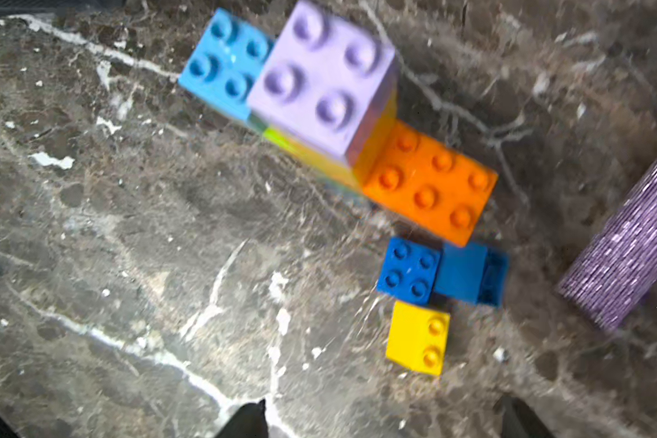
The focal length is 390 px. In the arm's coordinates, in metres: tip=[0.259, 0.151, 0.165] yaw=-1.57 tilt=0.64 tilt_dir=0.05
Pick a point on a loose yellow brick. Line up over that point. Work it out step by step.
Loose yellow brick: pixel (418, 339)
Spot straight below the gripper: (385, 332)
Offset right in the image ≈ 0.018 m
Offset up in the image ≈ -0.002 m
Image right, in the arm's axes = (cos(yaw), sin(yaw)) = (cos(-1.57), sin(-1.57)) = (0.001, -1.000)
Image up, in the arm's axes = (-sin(yaw), cos(yaw)) = (1.000, 0.001)
Move = offset right × image right + offset up × image up = 0.018 × (0.001, -1.000) + (-0.002) × (1.000, 0.001) = (-0.002, -0.018) m
Goal = tip + move = (0.259, 0.151) + (-0.002, -0.018) = (0.257, 0.133) m
Length of the move = √((-0.002)² + (-0.018)²) = 0.018 m
Already lined up (within 0.02 m)? 0.018 < 0.02, so yes
